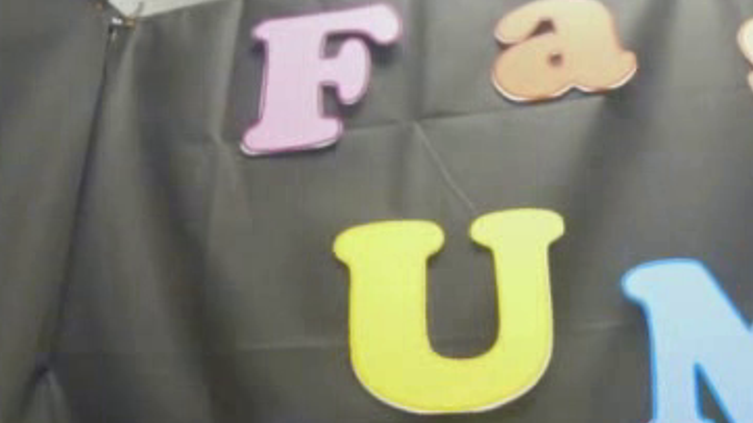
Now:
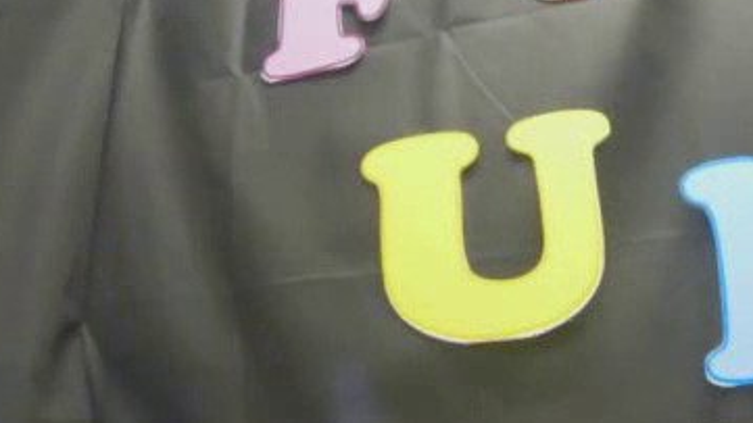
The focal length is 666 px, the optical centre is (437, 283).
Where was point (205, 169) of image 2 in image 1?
[180, 231]
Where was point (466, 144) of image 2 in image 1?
[432, 234]
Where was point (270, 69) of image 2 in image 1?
[249, 142]
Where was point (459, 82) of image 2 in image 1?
[429, 172]
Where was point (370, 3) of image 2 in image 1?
[350, 87]
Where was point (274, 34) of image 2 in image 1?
[256, 107]
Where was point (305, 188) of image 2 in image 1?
[278, 260]
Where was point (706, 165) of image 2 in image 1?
[645, 265]
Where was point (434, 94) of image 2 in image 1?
[405, 181]
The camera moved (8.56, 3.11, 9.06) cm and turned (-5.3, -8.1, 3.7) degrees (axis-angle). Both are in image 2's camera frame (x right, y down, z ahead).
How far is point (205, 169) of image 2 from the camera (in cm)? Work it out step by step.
Same point in image 1: (180, 231)
Lens distortion: too large to triangulate
Depth by eye ≈ 103.5 cm
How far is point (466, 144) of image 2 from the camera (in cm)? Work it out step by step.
Same point in image 1: (432, 234)
Lens distortion: too large to triangulate
Depth by eye ≈ 91.8 cm
